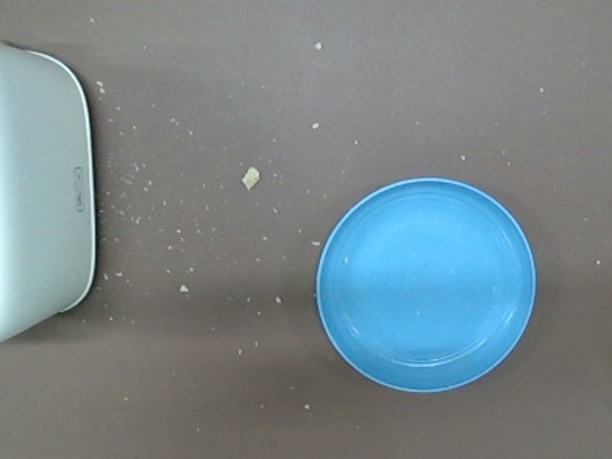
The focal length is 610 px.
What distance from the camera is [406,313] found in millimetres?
561

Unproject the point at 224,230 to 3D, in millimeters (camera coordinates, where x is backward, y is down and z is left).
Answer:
(-566, 1, 75)

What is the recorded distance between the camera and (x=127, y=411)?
59.3 cm

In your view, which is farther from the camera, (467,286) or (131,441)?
(131,441)

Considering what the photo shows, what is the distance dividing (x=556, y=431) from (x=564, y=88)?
0.329 m

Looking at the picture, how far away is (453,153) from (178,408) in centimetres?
35.7

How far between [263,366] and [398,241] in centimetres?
17.7

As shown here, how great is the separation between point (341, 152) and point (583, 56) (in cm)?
23.3

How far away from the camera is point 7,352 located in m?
0.591

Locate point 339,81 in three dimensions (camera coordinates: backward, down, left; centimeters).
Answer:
(-54.4, -13.1, -3.1)

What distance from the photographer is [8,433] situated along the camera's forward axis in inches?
23.70

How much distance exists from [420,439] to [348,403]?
80 mm

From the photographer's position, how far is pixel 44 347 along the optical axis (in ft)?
1.931

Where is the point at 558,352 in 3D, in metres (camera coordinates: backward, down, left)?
(-0.564, 0.118, -0.243)

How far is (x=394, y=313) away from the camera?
0.562 metres

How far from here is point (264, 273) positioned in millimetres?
569

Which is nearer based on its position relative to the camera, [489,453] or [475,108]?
[475,108]

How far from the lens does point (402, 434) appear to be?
582 millimetres

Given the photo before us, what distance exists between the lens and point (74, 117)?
0.516 metres

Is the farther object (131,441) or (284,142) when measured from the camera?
(131,441)

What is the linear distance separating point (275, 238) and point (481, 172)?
0.199 metres
